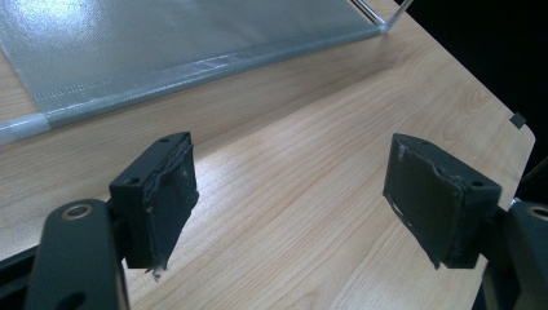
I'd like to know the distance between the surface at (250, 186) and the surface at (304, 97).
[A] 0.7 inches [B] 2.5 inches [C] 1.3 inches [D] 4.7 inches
[D]

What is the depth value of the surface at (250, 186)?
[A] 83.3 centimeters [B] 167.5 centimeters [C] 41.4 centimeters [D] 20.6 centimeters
[D]

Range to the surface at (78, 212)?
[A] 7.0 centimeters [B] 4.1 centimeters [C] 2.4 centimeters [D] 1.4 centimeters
[A]

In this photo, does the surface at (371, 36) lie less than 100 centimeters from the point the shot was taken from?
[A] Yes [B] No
[A]

